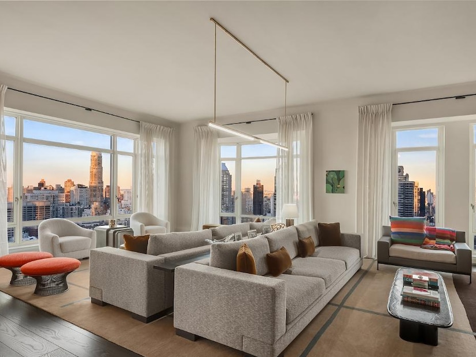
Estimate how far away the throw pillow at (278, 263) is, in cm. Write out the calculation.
Edges: (267, 269), (291, 259)
True size ≈ 27.5 cm
Size in pixels = √((291 − 267)² + (269 − 259)²) = 26 px
Focal length ≈ 300 px
Distance = focal length × true size ÷ size in pixels = 300 × 27.5 ÷ 26 = 317.3 cm
